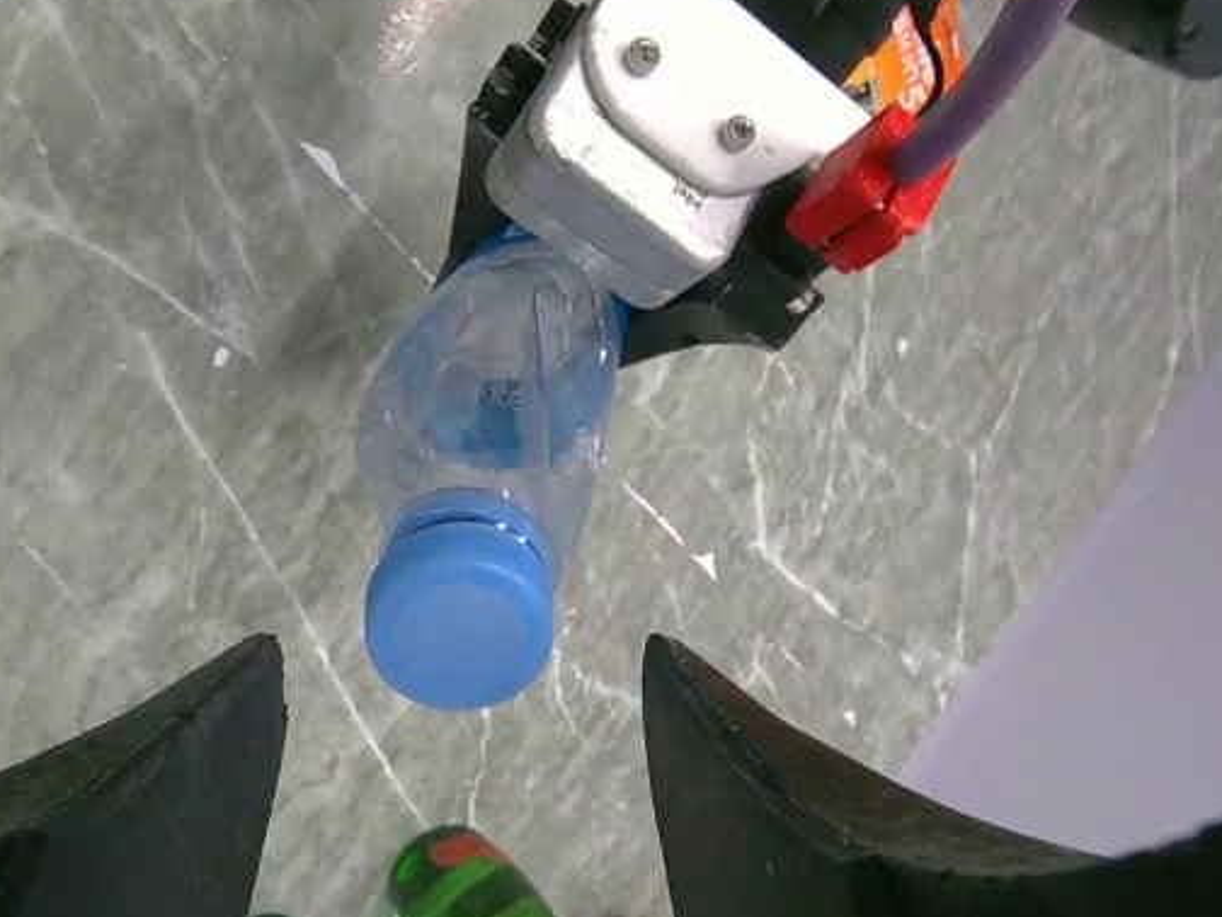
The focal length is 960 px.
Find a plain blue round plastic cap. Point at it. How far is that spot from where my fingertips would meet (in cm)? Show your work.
Where the fingertips would meet: pixel (459, 659), depth ≈ 14.9 cm
Plain blue round plastic cap: pixel (461, 619), depth ≈ 15.4 cm
Forward = object depth - fingertip depth = 15.4 - 14.9 = 0.5 cm
Right of the fingertips ≈ 0.0 cm
Down from the fingertips ≈ -0.6 cm
Total distance = √(forward² + right² + down²) = √(0.5² + 0.0² + (-0.6)²) = 0.8 cm
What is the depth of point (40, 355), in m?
0.353
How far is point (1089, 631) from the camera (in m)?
0.685
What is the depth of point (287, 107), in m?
0.366
